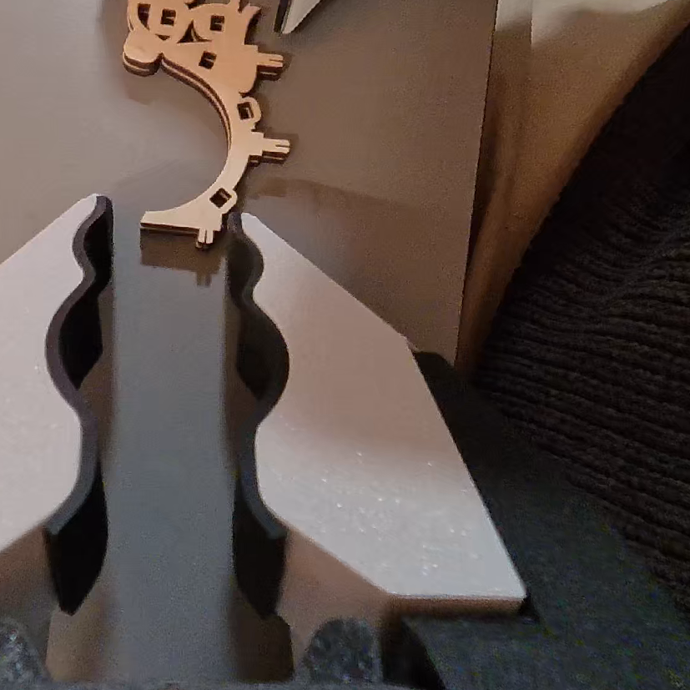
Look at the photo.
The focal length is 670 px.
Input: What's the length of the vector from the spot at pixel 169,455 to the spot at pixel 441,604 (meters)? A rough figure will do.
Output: 0.09
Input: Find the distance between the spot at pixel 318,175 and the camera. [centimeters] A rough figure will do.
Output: 16
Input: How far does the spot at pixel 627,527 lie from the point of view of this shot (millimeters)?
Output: 183
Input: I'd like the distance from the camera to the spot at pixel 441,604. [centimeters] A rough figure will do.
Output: 7
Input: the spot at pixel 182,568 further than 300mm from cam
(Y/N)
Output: N
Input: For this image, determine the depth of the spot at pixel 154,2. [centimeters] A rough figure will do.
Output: 15
